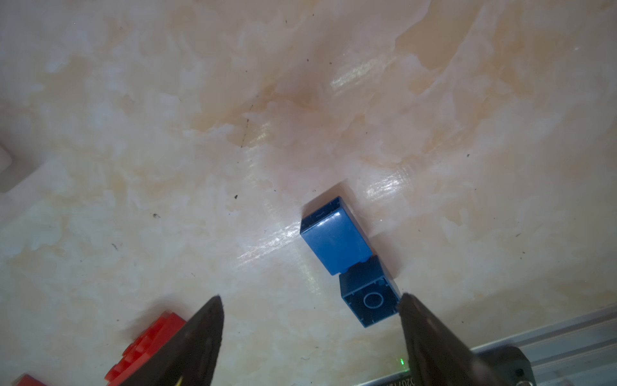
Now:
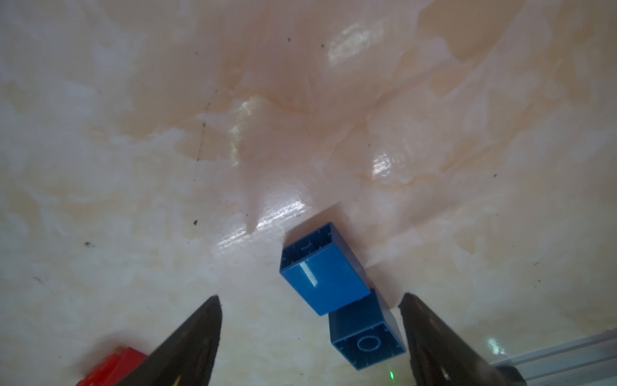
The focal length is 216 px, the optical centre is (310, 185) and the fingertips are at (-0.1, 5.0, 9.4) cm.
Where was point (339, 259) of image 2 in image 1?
[346, 222]
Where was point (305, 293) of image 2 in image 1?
[320, 252]
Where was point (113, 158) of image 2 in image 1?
[183, 146]
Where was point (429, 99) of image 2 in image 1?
[408, 97]
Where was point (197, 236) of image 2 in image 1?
[236, 209]
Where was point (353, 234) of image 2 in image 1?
[357, 206]
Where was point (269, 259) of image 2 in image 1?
[291, 227]
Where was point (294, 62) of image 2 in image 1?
[311, 75]
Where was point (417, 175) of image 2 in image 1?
[405, 156]
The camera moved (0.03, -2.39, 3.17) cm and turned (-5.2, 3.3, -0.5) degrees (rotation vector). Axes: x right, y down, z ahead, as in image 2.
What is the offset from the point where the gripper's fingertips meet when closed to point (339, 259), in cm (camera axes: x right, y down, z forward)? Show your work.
Match in image 1: (346, 222)
Lens distortion: small
With the camera's turn undone = (346, 222) rotated by (5.2, -3.3, 0.5) degrees = (333, 202)
Parallax in y = 202 - 259 = -57 px
Pixels from centre = 202 - 185 = 17 px
Depth = (focal length * move down - pixels from centre * move ahead) / parallax = (216 * (-2.39) - 17 * 3.17) / (-57) = (-516.24 - 53.89) / (-57) = -570.13 / (-57) = 10.0 cm
Right of the camera: about 1.3 cm
Down from the camera: about 3.2 cm
From the fingertips = (right, down, depth) - fingertips = (1.3, 3.2, 10.0) - (-0.1, 5.0, 9.4) = (1.4, -1.8, 0.6) cm
Between the fingers? maybe
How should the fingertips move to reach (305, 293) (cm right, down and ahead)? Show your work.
Match in image 1: (320, 252)
Lens distortion: small
With the camera's turn undone = (320, 252) rotated by (5.2, -3.3, 0.5) degrees = (307, 231)
Parallax in y = 231 - 293 = -62 px
Pixels from centre = 231 - 185 = 46 px
Depth = (focal length * move down - pixels from centre * move ahead) / parallax = (216 * (-2.39) - 46 * 3.17) / (-62) = (-516.24 - 145.82) / (-62) = -662.06 / (-62) = 10.7 cm
Right of the camera: about -0.3 cm
Down from the camera: about 5.0 cm
From the fingertips = (right, down, depth) - fingertips = (-0.3, 5.0, 10.7) - (-0.1, 5.0, 9.4) = (-0.2, 0.0, 1.3) cm
Between the fingers? maybe
